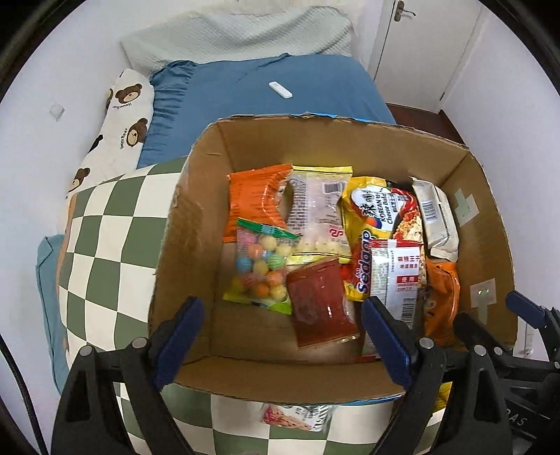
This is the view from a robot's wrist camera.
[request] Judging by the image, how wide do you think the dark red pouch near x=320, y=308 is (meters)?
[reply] 0.052 m
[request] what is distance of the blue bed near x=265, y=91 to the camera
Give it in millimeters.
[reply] 831 mm
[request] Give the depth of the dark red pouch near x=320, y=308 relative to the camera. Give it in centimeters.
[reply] 19.8 cm
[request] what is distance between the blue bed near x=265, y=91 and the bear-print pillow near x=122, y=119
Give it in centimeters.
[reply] 70.5 cm
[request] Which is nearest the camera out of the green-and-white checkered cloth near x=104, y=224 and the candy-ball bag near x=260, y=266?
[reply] The candy-ball bag
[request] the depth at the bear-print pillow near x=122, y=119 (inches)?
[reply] 27.6 in
